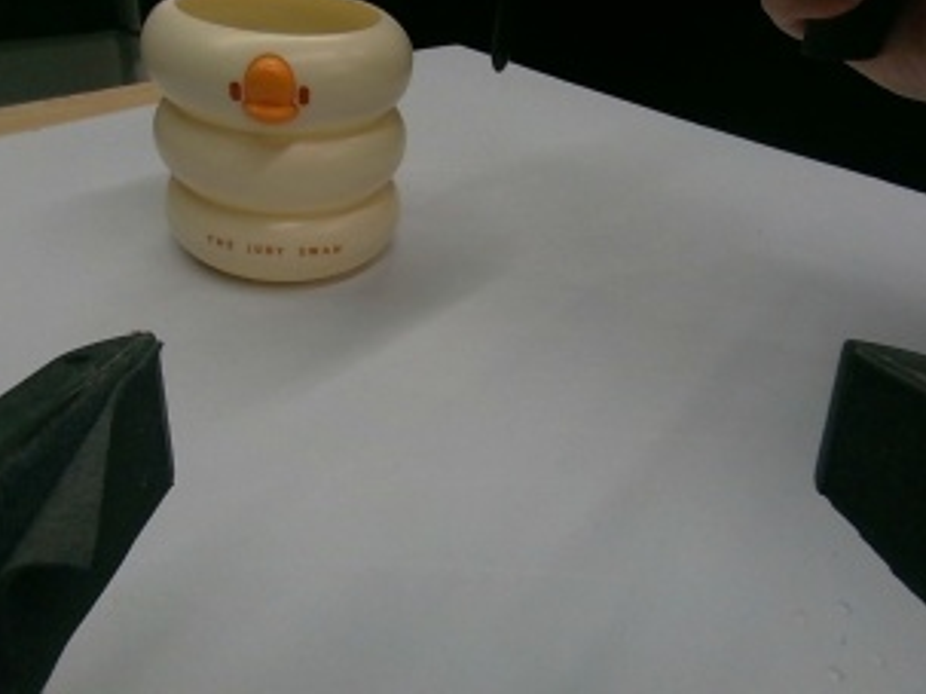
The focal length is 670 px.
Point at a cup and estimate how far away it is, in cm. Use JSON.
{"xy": [279, 59], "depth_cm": 22.2}
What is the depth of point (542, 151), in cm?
43.6
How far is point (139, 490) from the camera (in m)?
0.08
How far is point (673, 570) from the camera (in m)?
0.19
